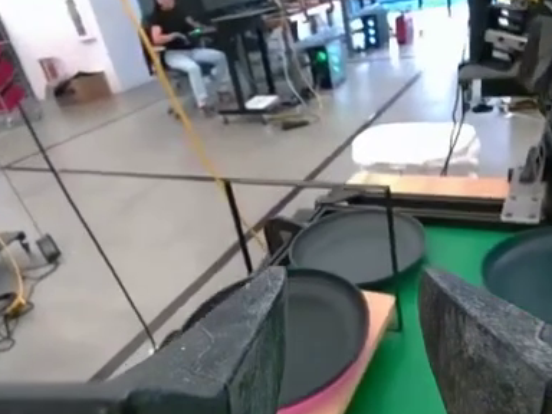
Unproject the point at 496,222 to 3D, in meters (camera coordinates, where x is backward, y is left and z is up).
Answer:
(-0.650, -0.320, -0.022)

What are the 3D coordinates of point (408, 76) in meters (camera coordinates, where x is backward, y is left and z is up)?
(-4.680, -1.366, 1.331)

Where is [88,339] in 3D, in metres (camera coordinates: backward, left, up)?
(-2.069, 0.807, -0.576)

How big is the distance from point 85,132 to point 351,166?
11.588ft

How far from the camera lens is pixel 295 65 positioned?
4574 millimetres

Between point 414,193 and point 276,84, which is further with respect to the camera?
point 276,84

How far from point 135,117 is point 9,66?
6.789 feet

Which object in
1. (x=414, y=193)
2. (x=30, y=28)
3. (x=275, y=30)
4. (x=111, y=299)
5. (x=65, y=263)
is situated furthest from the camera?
(x=30, y=28)

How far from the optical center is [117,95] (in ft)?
21.41

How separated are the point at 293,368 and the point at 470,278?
0.28 m

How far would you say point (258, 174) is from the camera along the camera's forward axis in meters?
3.29

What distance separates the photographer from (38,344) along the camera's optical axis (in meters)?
2.12

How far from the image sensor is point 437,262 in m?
0.62

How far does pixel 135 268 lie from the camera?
8.350ft

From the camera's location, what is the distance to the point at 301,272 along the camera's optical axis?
50.4 cm

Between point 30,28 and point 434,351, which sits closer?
point 434,351

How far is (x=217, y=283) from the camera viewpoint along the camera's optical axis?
222.3cm

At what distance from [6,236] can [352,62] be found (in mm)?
4066

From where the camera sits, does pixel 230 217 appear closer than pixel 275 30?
Yes

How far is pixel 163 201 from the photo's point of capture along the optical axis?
323.2 centimetres

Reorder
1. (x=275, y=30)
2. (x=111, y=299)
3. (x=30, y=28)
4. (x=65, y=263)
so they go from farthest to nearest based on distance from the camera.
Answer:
(x=30, y=28), (x=275, y=30), (x=65, y=263), (x=111, y=299)

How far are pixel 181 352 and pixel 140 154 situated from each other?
4.38 m

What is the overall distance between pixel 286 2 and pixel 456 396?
189.51 inches
